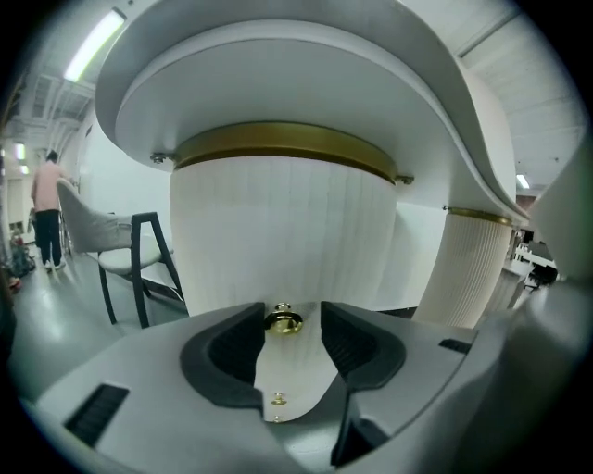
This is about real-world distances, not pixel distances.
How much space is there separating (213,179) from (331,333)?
0.135 metres

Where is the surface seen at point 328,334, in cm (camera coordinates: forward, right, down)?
(8.5, 2.3, 7.1)

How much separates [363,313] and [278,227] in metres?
0.073

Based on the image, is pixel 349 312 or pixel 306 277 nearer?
pixel 349 312

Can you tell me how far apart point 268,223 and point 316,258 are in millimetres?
47

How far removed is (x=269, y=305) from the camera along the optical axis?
99 mm

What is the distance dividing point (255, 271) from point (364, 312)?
7.6 cm

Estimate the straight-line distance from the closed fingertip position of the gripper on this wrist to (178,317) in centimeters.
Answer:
107.6

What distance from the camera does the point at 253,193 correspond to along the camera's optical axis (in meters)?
0.082

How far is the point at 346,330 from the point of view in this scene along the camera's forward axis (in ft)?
0.226

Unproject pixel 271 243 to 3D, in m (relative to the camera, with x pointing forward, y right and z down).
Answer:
(0.088, -0.015, 0.006)

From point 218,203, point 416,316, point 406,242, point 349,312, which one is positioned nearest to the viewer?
point 349,312

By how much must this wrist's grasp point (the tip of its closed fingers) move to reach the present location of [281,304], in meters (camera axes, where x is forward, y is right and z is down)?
(-0.011, -0.019, 0.000)

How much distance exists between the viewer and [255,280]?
9.7 cm

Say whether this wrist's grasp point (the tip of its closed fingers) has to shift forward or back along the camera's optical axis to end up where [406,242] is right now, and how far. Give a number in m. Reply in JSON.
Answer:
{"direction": "forward", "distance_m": 0.537}

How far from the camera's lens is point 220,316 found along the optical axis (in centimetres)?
6.9

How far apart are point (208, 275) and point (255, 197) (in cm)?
7.4

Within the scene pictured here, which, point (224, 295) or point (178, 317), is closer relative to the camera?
point (224, 295)

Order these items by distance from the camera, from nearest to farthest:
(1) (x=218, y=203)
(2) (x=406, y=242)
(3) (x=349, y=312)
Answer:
1. (3) (x=349, y=312)
2. (1) (x=218, y=203)
3. (2) (x=406, y=242)

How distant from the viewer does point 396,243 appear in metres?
0.649

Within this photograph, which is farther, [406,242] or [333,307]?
[406,242]

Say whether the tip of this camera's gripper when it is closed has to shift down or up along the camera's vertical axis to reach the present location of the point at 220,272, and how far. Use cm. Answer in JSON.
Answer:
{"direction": "up", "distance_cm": 2.4}

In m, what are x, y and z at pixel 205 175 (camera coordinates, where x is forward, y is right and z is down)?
(0.086, -0.064, -0.042)

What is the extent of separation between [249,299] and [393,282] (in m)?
0.882

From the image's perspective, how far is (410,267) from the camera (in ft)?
2.238

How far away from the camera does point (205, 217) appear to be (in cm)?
9.2

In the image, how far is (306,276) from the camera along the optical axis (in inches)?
4.05
